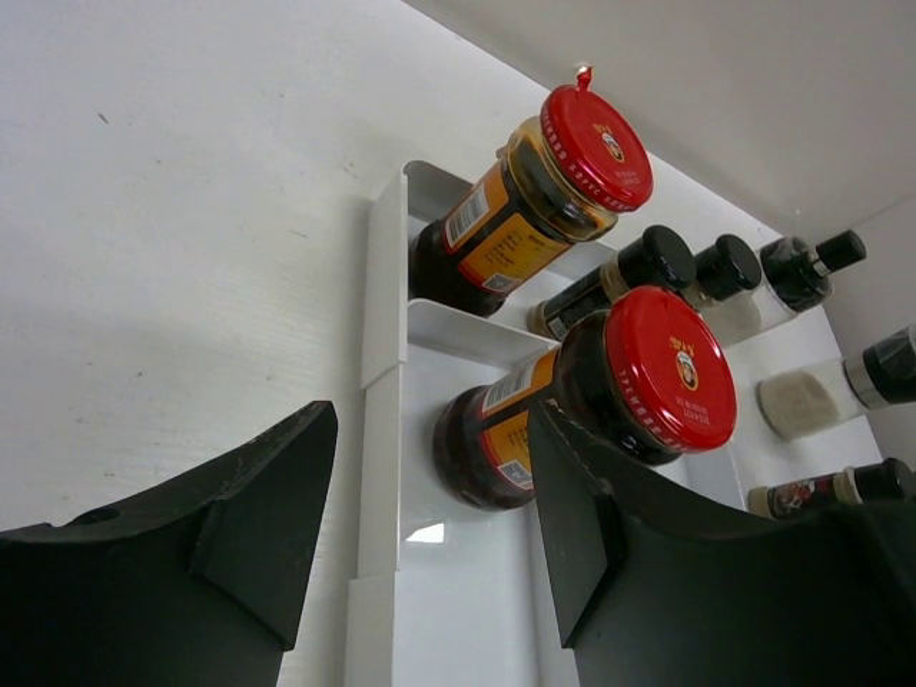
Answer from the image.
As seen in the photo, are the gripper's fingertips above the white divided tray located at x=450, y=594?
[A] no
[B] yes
[B]

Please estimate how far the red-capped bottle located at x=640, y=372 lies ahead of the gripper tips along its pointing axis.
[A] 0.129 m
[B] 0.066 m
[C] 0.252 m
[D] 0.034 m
[D]

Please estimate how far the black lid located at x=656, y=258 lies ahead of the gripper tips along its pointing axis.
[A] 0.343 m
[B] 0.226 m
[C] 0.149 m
[C]

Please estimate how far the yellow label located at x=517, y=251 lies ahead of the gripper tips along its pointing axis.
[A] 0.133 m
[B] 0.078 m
[A]

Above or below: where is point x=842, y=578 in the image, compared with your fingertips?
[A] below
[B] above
[A]

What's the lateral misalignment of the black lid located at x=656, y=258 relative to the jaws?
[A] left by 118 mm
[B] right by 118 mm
[B]

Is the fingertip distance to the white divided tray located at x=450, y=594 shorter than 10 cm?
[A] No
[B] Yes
[A]

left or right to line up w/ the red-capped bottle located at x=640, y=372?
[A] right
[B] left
[A]

